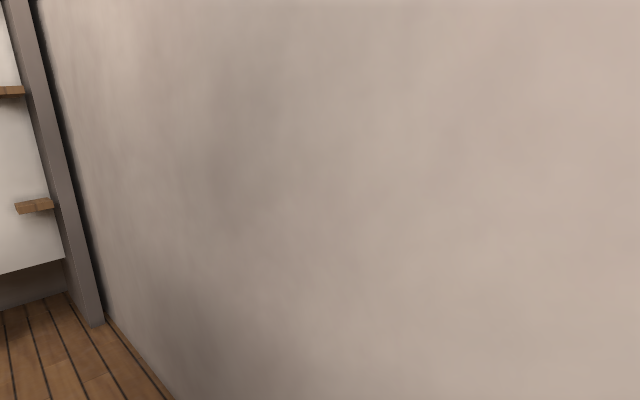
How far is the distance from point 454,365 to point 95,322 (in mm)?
1847

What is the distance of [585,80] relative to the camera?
10.20 inches

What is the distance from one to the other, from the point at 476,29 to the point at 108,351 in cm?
175.4

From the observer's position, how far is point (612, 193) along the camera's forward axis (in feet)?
0.857

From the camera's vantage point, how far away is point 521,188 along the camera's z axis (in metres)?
0.305

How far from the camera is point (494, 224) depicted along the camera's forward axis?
328mm

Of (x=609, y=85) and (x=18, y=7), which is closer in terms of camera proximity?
(x=609, y=85)

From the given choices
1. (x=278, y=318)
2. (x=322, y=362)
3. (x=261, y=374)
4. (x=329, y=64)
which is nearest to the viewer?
(x=329, y=64)

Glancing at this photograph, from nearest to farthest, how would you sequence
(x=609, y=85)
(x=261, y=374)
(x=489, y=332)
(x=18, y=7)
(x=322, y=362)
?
(x=609, y=85) → (x=489, y=332) → (x=322, y=362) → (x=261, y=374) → (x=18, y=7)

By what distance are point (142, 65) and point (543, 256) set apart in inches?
32.64

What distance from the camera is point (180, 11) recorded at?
26.38 inches

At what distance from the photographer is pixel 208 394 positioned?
1.008 meters

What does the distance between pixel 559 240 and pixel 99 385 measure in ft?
5.087

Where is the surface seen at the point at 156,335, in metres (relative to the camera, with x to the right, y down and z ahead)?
(-0.504, 0.418, 1.288)

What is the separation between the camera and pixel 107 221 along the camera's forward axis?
148.1 centimetres

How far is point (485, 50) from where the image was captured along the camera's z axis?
11.94 inches

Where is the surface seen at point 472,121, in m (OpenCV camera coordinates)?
(0.118, -0.061, 0.323)

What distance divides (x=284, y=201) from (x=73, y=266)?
1634 mm

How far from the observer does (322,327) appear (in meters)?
0.553

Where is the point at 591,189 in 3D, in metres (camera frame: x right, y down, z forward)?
(0.176, -0.007, 0.270)

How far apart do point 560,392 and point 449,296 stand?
107 mm

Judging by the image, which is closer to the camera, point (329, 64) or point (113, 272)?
point (329, 64)

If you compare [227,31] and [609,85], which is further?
[227,31]
